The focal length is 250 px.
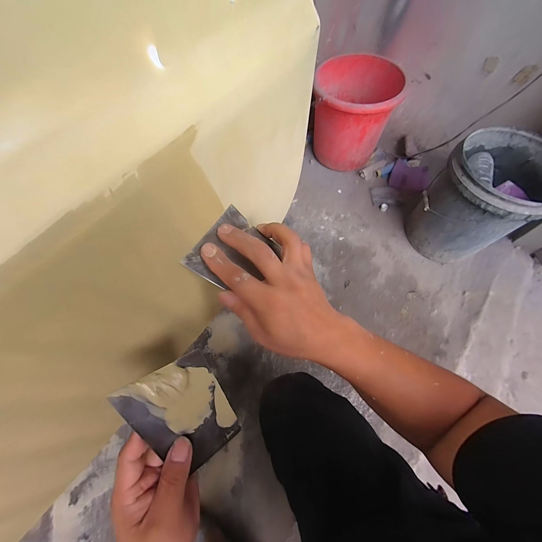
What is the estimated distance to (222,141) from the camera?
19.3 cm

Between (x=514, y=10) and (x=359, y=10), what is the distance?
0.542 m

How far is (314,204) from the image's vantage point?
1131 mm

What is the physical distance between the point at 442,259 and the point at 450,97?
0.696 meters

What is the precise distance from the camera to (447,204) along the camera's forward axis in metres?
0.796

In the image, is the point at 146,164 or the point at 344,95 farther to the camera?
the point at 344,95

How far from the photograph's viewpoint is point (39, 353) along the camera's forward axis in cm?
15.9

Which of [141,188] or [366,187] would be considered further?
[366,187]

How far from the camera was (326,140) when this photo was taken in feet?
3.616

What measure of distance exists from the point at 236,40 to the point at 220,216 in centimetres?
13.0

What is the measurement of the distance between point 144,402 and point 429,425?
276mm

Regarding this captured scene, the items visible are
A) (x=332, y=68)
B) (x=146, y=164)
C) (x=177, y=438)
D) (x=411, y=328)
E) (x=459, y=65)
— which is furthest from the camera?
(x=332, y=68)

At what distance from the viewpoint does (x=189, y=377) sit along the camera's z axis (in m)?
0.221

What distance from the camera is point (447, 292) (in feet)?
3.008

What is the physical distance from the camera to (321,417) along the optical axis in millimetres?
475

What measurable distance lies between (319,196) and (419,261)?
51.0 cm

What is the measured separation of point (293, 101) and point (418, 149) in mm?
1292

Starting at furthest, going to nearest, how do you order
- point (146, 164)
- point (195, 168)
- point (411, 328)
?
point (411, 328), point (195, 168), point (146, 164)

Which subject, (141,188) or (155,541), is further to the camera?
(155,541)

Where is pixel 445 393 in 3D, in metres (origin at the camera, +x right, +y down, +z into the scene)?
(0.181, 0.128, 0.257)

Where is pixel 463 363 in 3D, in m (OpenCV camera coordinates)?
(0.616, 0.296, 0.793)

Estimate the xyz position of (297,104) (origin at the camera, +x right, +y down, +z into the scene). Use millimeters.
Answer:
(28, -176, 262)

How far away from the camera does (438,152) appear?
119.8 cm
